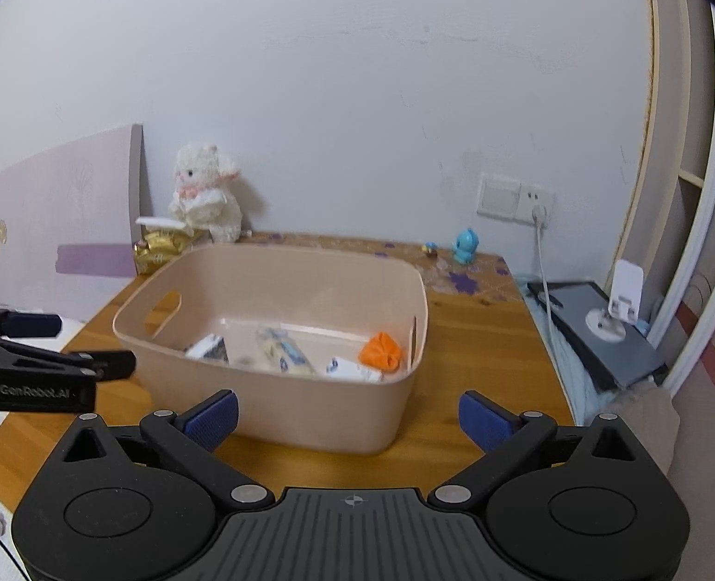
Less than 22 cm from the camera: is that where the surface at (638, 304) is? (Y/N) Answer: N
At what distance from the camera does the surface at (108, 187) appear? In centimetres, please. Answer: Approximately 66.8 cm
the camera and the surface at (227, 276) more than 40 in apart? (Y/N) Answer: N
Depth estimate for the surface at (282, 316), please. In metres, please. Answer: Approximately 0.463 m
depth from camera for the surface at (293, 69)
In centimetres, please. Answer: Approximately 58.9 cm
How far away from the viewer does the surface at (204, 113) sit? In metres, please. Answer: Approximately 0.645 m
